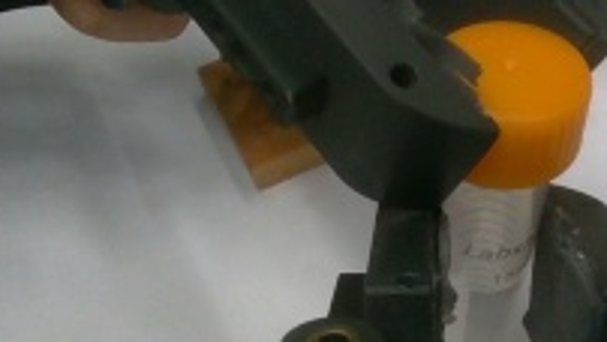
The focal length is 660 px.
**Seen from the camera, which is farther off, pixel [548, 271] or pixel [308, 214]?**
pixel [308, 214]

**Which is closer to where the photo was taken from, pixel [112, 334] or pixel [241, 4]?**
pixel [241, 4]

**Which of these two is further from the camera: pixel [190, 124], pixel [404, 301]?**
pixel [190, 124]

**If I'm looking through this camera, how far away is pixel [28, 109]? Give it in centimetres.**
32.5 centimetres

